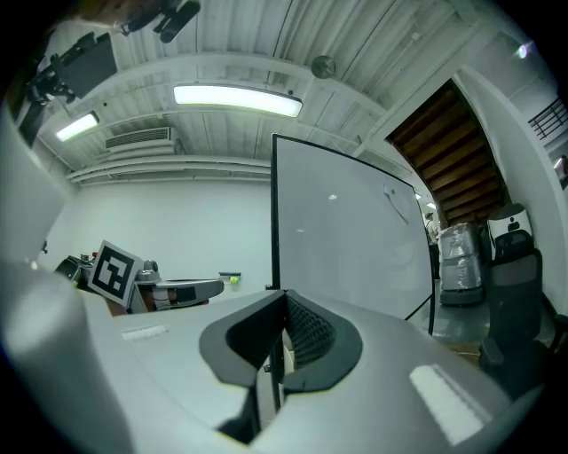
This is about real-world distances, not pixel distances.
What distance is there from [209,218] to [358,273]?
213.1 cm

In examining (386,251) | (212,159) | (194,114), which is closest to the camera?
(386,251)

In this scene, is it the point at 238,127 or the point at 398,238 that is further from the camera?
the point at 238,127

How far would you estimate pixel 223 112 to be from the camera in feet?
3.63

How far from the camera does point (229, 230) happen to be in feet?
6.56

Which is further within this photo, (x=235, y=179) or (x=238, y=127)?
(x=235, y=179)

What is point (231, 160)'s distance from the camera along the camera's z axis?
1.81m

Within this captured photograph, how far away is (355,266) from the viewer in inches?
17.79

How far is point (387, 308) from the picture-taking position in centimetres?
45.3

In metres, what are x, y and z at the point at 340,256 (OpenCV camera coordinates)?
(0.194, 0.107, 0.443)

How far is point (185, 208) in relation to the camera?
188.3cm

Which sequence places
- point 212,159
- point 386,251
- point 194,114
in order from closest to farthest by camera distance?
1. point 386,251
2. point 194,114
3. point 212,159

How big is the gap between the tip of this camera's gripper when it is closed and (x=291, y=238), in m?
0.30

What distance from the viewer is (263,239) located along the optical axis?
210.3 cm

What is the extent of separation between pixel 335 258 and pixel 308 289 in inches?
5.66

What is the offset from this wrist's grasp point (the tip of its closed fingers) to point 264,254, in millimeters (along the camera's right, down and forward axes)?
(-318, 393, 1934)

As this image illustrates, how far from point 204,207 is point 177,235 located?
628mm

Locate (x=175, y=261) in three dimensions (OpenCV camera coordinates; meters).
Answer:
(-1.645, 0.524, 1.647)

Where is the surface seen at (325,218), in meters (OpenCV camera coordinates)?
(0.144, -0.028, 0.465)

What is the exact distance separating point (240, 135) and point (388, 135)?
206.5cm

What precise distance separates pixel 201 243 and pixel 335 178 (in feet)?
6.60

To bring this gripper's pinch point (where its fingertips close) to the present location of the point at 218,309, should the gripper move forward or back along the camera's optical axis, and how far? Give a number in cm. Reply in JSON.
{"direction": "back", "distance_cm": 3.8}

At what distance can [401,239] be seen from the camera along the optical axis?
1.936ft

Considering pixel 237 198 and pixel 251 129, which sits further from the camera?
pixel 237 198

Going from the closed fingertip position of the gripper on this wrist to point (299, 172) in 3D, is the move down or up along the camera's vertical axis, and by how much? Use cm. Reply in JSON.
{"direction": "up", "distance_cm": 25.9}

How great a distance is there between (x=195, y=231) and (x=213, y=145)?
137.6 centimetres

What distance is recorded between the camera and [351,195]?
0.54 m
